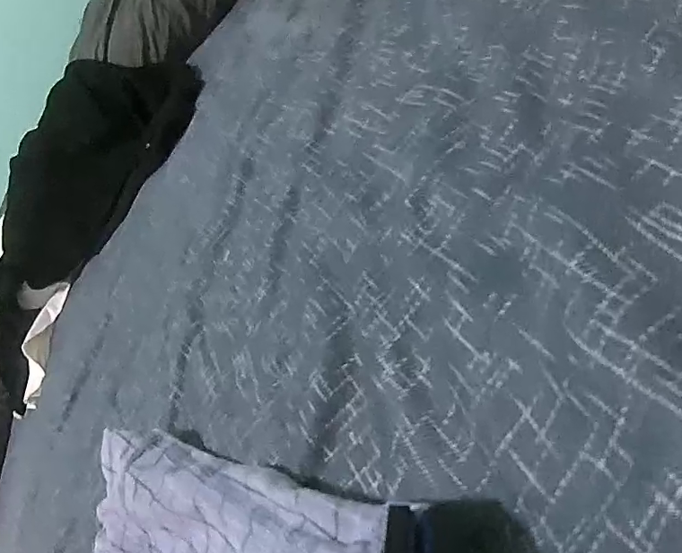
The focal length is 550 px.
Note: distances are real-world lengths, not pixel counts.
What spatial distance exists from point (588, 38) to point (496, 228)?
0.231 ft

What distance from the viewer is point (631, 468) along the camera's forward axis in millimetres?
85

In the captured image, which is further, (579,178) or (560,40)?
(560,40)

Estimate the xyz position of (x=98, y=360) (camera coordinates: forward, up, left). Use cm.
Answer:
(48.4, -7.0, 23.1)

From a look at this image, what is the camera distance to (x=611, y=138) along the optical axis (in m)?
0.125

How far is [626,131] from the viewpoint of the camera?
12.2 cm

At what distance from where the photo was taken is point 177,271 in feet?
1.216

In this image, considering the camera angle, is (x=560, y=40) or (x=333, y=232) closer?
(x=560, y=40)

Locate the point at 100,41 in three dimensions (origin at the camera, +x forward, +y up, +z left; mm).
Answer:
(789, 397, 396)

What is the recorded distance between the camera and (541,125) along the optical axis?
15.0 centimetres

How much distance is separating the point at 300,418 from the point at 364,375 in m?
0.034

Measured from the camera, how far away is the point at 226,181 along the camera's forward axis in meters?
0.367

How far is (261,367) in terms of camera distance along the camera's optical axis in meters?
0.222

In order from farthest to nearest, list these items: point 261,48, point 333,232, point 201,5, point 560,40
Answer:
point 201,5 > point 261,48 > point 333,232 > point 560,40

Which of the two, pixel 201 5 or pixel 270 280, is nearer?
pixel 270 280

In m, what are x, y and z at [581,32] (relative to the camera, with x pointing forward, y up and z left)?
(0.151, 0.081, -0.071)

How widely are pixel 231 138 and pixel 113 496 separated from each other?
0.271 m

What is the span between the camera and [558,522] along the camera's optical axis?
0.306 ft

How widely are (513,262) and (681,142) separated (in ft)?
0.172

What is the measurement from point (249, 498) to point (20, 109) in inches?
44.56

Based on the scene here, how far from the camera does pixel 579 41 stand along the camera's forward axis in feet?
0.494

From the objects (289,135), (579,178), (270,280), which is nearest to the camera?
(579,178)

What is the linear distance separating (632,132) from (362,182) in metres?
0.117
